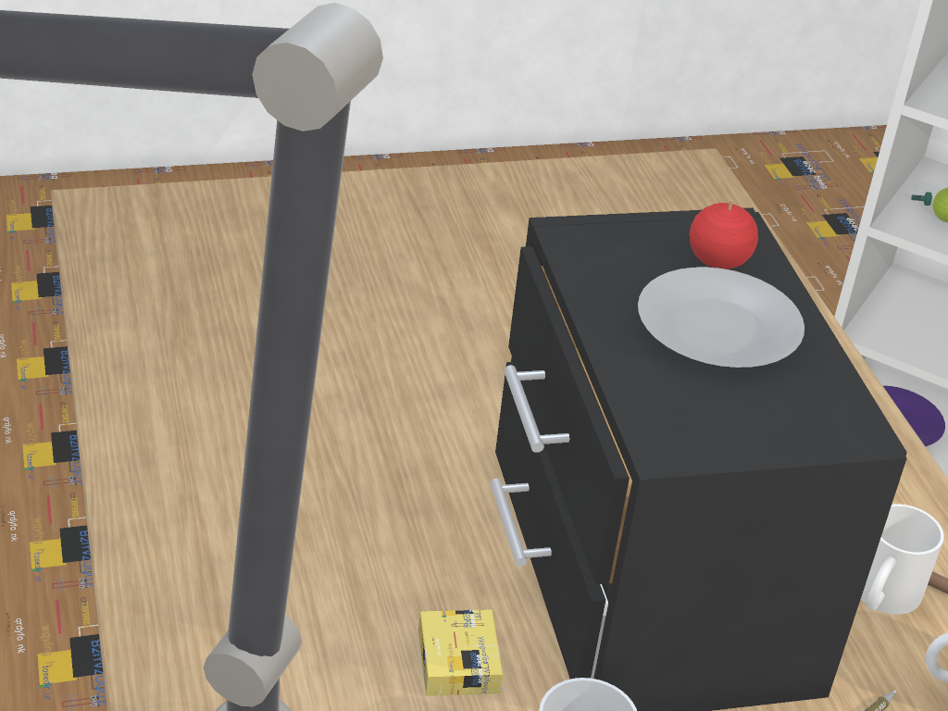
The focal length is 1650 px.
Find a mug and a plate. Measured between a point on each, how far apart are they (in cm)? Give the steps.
Mug: pixel (902, 568), depth ~ 157.2 cm
Plate: pixel (721, 317), depth ~ 146.5 cm
Offset in the image plane ~ 30.3 cm
Depth offset = 157.2 - 146.5 = 10.7 cm
Total distance = sqrt(offset in the image plane**2 + depth offset**2) = sqrt(30.3**2 + 10.7**2) = 32.1 cm
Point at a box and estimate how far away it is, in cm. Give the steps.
Position in the image: (459, 653)
Opposite edges: (421, 653), (498, 651)
Size in the image = sqrt((498 - 421)**2 + (653 - 651)**2) = 77 px
Actual size ~ 7.0 cm
Distance from the camera = focal length * actual size / size in the image = 1650 * 7.0 / 77 = 150.0 cm
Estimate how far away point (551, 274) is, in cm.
150.9
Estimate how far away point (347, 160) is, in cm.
380.6
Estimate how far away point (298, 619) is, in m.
1.537
